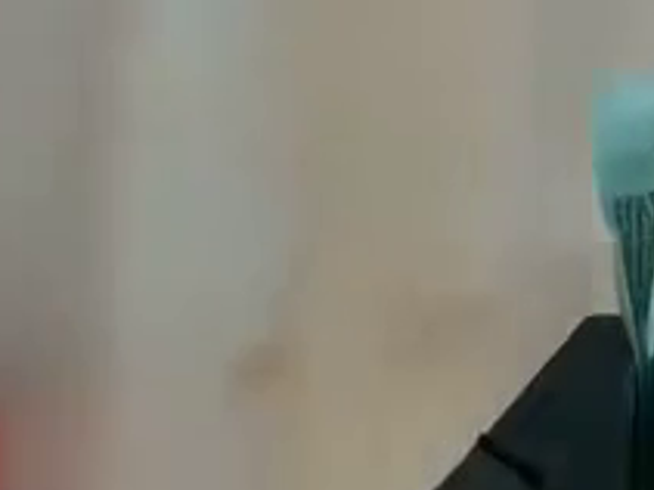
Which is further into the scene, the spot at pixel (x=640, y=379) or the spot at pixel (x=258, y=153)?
The spot at pixel (x=258, y=153) is further.
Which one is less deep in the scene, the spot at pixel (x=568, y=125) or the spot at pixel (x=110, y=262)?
Should be the spot at pixel (x=568, y=125).
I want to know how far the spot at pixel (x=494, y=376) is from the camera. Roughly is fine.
Around 0.22m.
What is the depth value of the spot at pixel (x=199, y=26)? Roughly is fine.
Approximately 0.25m.
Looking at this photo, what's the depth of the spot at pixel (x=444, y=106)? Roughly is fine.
Maybe 0.22m.
